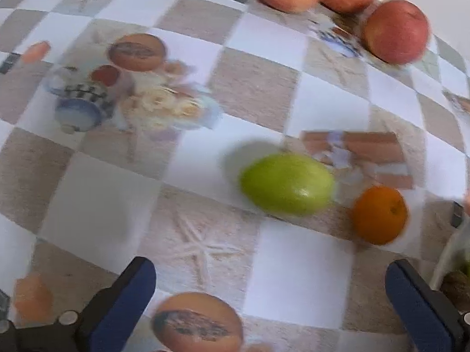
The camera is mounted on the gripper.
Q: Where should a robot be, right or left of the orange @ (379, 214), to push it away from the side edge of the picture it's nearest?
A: right
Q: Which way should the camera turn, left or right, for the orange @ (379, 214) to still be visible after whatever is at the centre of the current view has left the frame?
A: right
